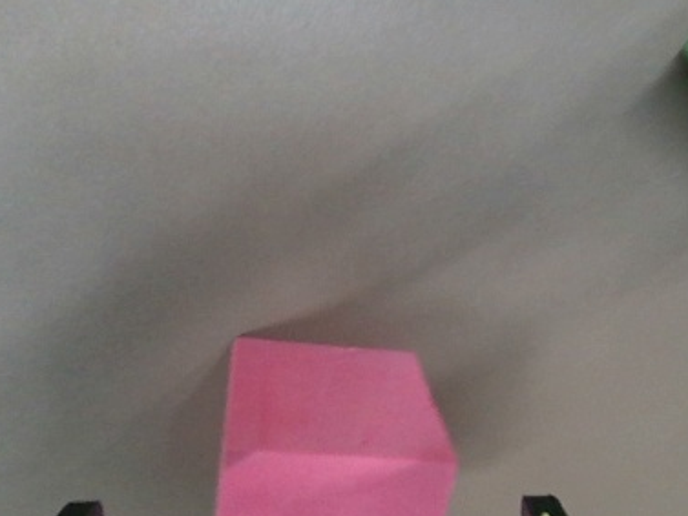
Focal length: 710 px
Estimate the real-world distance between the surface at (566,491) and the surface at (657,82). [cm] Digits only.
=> 14.7
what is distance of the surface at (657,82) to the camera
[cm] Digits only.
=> 20.7
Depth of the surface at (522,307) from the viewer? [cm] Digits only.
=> 22.9
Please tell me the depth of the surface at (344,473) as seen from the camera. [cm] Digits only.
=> 17.6
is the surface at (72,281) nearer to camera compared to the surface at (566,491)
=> yes
